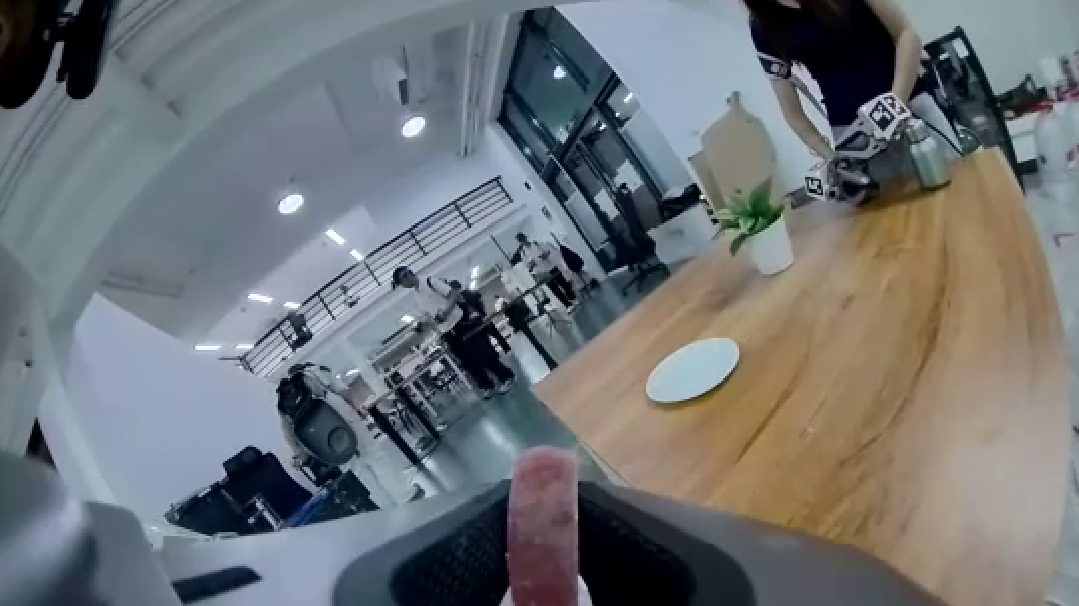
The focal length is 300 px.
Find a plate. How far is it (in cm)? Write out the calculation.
Position in the image: (693, 369)
Endpoints: (646, 394), (738, 348)
Size in pixels = √((738 − 646)² + (394 − 348)²) = 103 px
True size ≈ 16.0 cm
Depth = focal length × true size / size in pixels = 300 × 16.0 / 103 = 46.6 cm
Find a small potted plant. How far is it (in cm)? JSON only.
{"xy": [765, 228], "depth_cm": 51.3}
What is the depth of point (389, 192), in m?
5.778
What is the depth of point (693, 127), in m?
2.745
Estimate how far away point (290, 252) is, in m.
5.226
